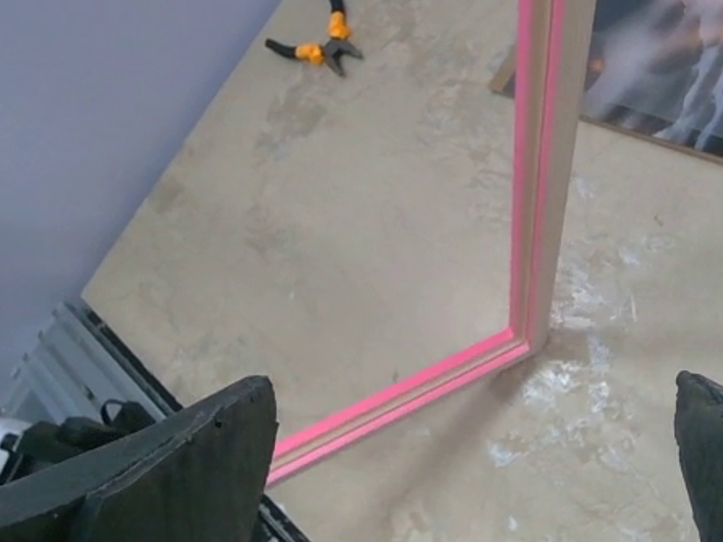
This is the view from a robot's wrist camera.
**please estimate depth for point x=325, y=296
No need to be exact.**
Approximately 0.64 m

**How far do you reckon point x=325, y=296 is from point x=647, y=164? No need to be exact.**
Approximately 0.30 m

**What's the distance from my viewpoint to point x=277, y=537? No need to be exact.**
Approximately 0.58 m

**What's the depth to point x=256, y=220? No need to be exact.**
Approximately 0.73 m

